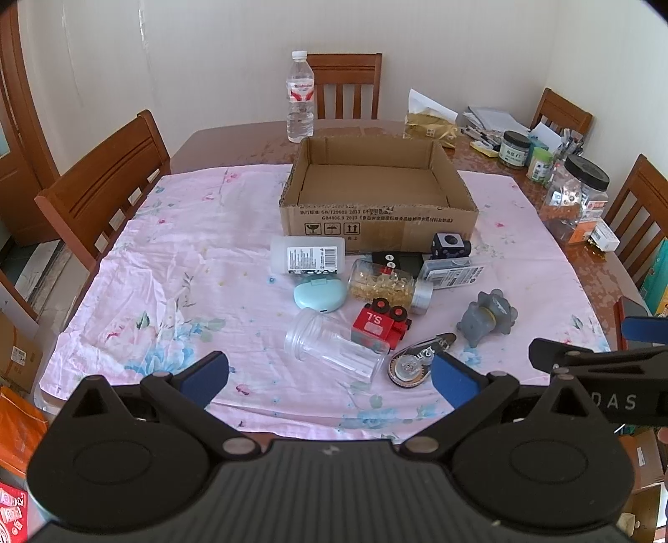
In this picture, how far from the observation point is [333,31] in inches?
40.88

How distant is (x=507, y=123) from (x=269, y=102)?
1.132 metres

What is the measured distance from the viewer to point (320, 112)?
1.276 metres

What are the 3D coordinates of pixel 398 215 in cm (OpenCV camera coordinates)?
(8.2, -7.8, 36.2)

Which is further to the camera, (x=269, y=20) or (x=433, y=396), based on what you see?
(x=269, y=20)

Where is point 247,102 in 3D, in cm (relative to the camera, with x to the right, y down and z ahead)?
(-39.6, -84.7, 127.1)

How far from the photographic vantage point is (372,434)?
25.3cm

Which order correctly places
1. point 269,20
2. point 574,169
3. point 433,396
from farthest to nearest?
point 269,20
point 574,169
point 433,396

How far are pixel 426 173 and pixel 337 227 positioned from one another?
10.82 inches

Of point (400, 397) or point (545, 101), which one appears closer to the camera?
point (400, 397)

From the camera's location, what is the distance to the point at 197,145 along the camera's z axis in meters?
0.698

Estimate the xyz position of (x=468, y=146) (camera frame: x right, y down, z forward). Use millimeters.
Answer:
(351, -341, 685)

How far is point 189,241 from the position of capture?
43.0cm

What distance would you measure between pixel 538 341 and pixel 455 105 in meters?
1.554

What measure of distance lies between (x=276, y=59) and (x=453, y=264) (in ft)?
4.309

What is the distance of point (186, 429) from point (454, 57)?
1.633 meters

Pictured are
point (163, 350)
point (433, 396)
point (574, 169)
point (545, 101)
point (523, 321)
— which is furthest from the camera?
point (545, 101)

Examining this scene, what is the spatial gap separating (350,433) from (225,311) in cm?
19.7

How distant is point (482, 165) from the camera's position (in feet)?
2.029

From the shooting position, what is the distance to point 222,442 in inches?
2.38

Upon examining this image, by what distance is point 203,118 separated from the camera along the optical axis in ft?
4.288

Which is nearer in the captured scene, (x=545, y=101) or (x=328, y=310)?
(x=328, y=310)

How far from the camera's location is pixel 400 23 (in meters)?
1.004
